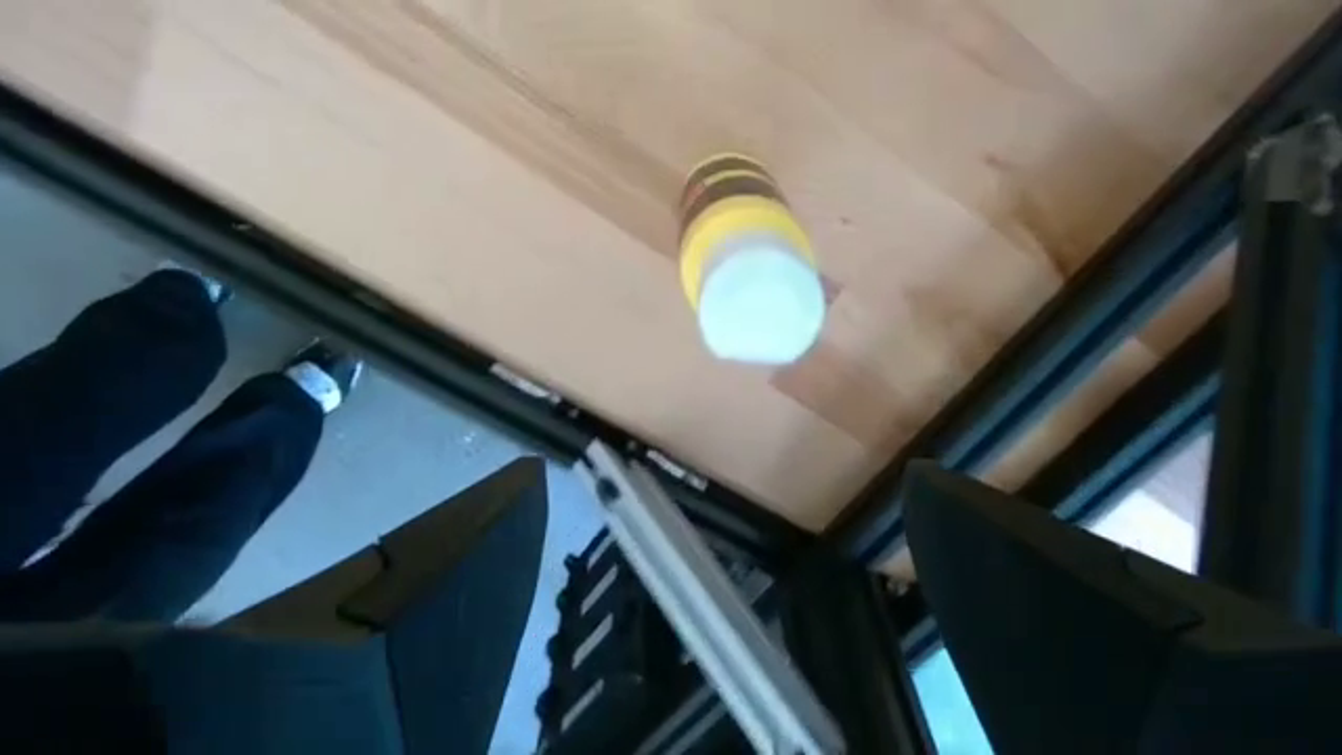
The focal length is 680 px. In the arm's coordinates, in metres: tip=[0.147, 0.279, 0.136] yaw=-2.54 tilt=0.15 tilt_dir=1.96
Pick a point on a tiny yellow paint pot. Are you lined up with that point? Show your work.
Tiny yellow paint pot: at (747, 256)
Where the gripper would land: (723, 365)
Gap right in the picture ~ 0.004 m
Gap up in the picture ~ 0.022 m
Picture right, in the arm's axes = (cos(yaw), sin(yaw)) = (cos(-2.54), sin(-2.54)) = (-0.824, -0.566)
Picture up, in the arm's axes = (-sin(yaw), cos(yaw)) = (0.566, -0.824)
Move = gap right * picture right + gap up * picture up = 0.004 * (-0.824, -0.566) + 0.022 * (0.566, -0.824) = (0.009, -0.020) m
New position = tip + move = (0.147, 0.279) + (0.009, -0.020) = (0.156, 0.259) m
Distance to move = sqrt(0.009**2 + (-0.020)**2) = 0.022 m
Lined up (within 0.02 m)? 0.022 >= 0.02, so no
